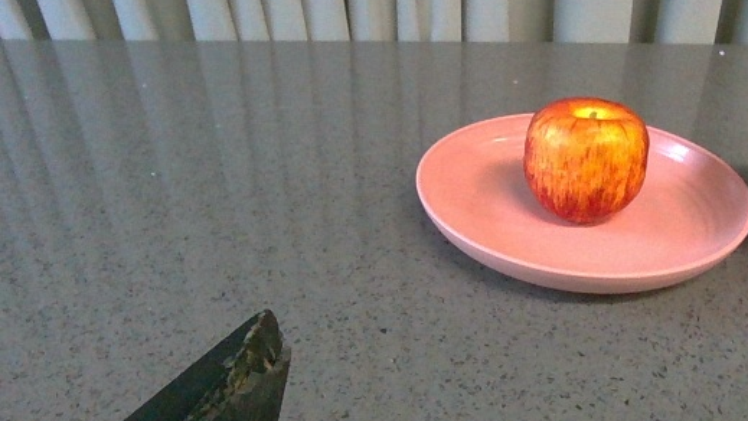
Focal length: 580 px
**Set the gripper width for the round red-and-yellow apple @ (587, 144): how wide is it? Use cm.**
It's about 6.5 cm across.

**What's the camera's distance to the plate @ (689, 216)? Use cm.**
Around 33.1 cm.

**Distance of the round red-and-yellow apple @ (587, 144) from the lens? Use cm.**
It's 29.3 cm away.

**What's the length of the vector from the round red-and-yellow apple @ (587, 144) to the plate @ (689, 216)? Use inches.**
Roughly 3.4 in.

